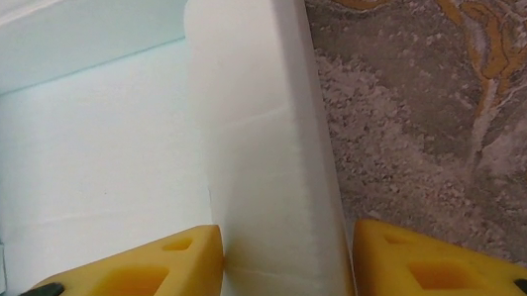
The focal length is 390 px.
To line the gripper up with the box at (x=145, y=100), it should move 5.0 cm left and 1.2 cm up.
The forward distance from the fingertips along the gripper's axis to the box is 5.3 cm.
